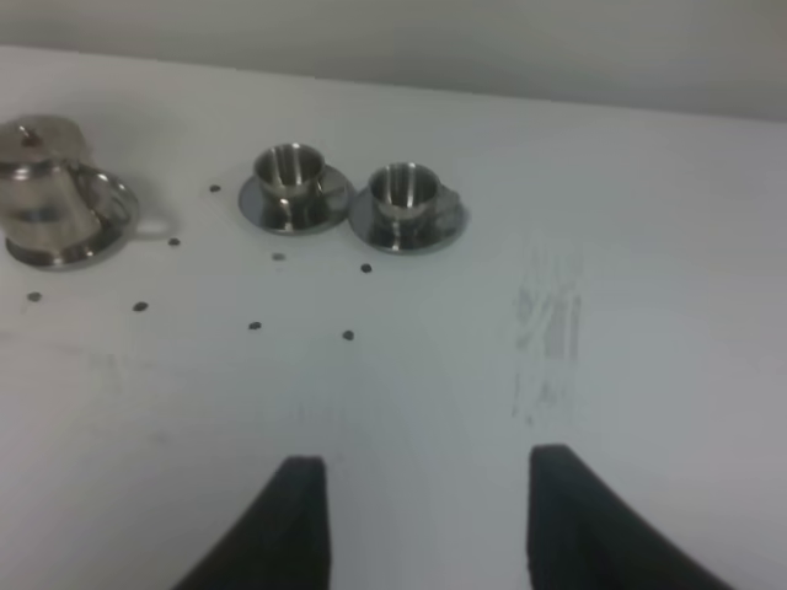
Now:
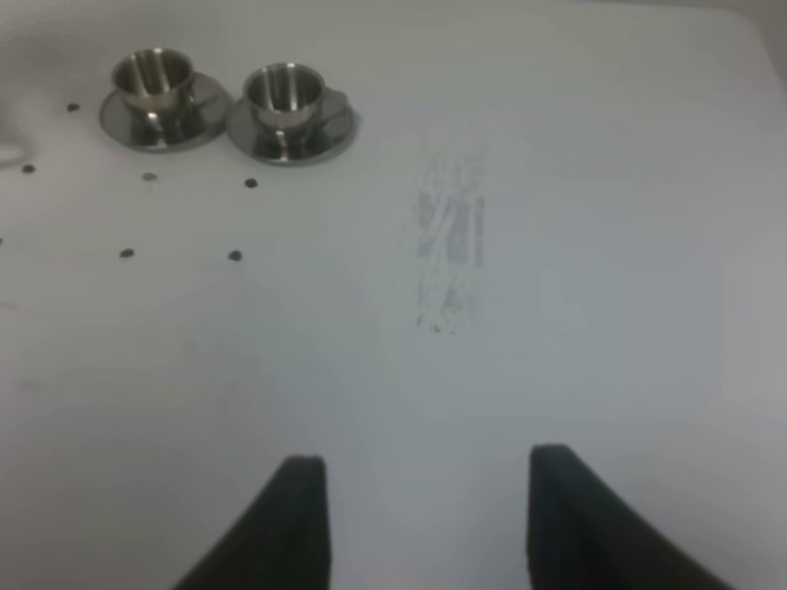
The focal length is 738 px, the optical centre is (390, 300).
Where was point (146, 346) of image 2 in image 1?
[265, 411]
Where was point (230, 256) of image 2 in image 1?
[343, 335]
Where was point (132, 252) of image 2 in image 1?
[259, 326]
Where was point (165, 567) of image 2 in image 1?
out of view
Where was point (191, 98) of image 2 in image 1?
[319, 187]
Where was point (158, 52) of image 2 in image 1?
[295, 147]
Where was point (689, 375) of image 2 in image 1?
[777, 491]
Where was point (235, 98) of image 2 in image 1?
[358, 190]
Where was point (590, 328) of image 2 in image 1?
[681, 435]
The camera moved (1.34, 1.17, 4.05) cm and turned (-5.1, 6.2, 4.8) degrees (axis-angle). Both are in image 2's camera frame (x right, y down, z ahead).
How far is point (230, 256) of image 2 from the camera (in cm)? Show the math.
Same point in image 1: (343, 335)
Lens distortion: small
With the camera's turn undone = (343, 335) rotated by (5.1, -6.2, -4.8) degrees = (262, 277)
Disparity in x = 262 - 230 = 32 px
Pixels from centre = 262 - 390 = -128 px
Depth = (focal length × move right - pixels from centre × move ahead) / disparity = (738 × 1.34 - (-128) × 4.05) / 32 = (988.92 - (-518.4)) / 32 = 1507.32 / 32 = 47.1 cm
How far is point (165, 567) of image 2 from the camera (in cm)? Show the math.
Same point in image 1: out of view, so can't triangulate
Estimated depth ≈ 34.7 cm
